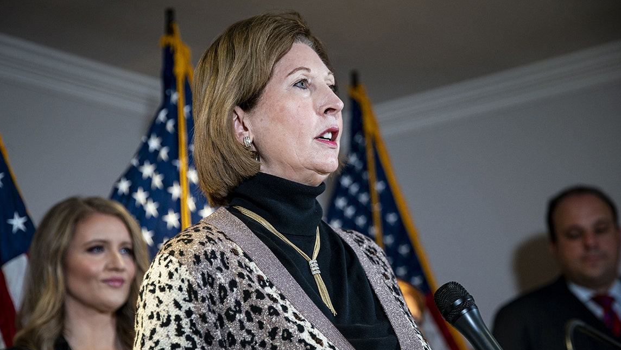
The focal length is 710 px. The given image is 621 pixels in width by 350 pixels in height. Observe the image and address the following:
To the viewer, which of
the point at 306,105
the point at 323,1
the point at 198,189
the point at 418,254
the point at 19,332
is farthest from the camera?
the point at 418,254

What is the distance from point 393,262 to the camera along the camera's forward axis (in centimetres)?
458

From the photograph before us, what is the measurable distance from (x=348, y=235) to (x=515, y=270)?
3672 millimetres

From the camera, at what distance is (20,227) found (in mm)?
3048

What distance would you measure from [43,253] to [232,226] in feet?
5.93

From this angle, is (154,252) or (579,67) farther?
(579,67)

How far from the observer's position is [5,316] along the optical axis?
2942mm

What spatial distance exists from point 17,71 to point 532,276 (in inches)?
137

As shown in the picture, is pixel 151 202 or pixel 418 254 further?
pixel 418 254

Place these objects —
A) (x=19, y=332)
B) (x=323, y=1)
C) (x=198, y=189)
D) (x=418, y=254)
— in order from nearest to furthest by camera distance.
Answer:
(x=198, y=189) → (x=19, y=332) → (x=323, y=1) → (x=418, y=254)

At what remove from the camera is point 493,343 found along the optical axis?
1.08m

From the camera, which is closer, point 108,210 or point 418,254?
point 108,210

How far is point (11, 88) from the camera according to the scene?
3970 millimetres

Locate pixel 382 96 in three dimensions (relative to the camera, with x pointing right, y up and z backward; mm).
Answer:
(532, 575, -5226)

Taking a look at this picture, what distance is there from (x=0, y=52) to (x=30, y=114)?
0.38 m

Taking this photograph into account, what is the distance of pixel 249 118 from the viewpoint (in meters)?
1.35

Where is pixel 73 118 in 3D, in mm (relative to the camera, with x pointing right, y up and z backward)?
(-1418, 335, -4248)

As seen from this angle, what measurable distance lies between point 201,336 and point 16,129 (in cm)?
328

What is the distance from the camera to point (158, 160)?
3458mm

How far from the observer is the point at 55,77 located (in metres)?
4.15

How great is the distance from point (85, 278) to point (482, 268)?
3.08 m

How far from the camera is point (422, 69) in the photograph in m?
4.71

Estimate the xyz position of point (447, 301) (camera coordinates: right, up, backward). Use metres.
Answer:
(0.22, -0.20, -1.14)
